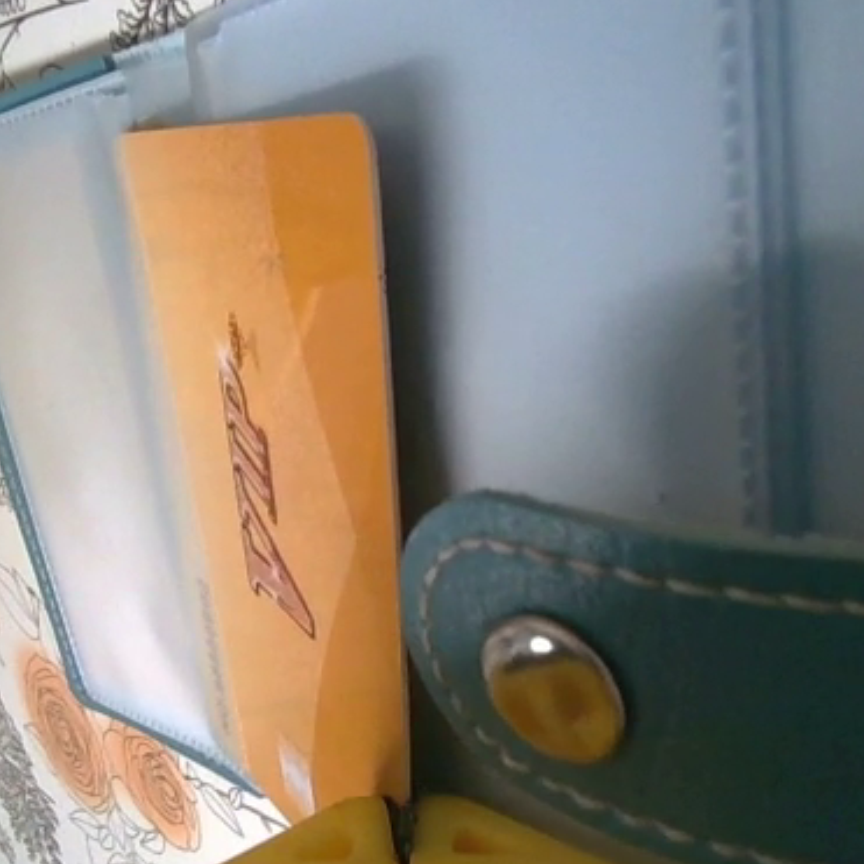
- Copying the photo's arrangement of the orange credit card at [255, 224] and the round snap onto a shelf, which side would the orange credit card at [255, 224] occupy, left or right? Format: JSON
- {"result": "left"}
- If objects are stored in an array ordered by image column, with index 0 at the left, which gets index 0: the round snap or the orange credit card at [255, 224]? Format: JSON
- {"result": "the orange credit card"}
